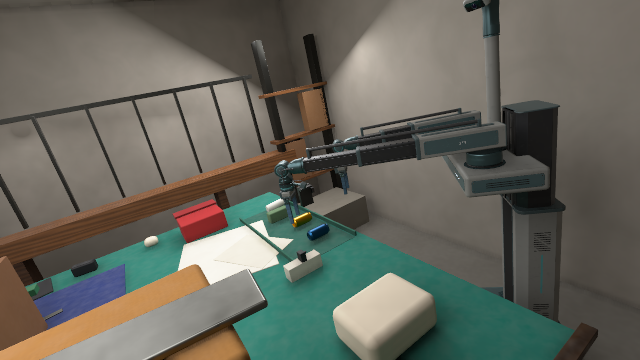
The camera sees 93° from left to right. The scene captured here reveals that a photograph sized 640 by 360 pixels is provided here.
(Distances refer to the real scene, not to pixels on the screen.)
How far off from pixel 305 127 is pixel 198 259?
6.970ft

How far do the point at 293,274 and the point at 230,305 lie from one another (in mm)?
942

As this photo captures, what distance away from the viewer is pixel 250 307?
0.509 m

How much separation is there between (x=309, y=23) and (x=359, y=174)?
1795mm

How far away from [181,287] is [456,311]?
36.58 inches

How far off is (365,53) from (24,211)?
11.413 ft

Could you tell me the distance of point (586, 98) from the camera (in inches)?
65.18

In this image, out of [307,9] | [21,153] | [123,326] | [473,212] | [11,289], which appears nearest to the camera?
[123,326]

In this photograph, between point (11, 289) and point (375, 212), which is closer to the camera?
point (11, 289)

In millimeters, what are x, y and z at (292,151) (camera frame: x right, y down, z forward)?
(-306, -317, 3413)

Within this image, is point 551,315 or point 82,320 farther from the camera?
point 551,315

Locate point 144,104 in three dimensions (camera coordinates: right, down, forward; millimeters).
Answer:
(-1833, -789, 3201)

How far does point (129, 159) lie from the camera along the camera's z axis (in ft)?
10.510

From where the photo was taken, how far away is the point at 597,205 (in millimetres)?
1775

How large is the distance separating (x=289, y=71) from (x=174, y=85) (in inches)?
56.07

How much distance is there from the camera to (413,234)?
3.032 meters

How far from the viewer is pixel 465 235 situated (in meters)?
2.626

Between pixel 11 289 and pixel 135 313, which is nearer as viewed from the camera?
pixel 135 313

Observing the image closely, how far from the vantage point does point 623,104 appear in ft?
5.064

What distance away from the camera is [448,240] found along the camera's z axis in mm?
2804

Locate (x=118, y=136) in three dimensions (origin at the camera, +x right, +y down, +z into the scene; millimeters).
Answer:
(-2052, -443, 3122)

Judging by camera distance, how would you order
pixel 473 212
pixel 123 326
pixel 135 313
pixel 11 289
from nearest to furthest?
pixel 123 326
pixel 135 313
pixel 11 289
pixel 473 212

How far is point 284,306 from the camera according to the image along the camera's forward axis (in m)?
1.300
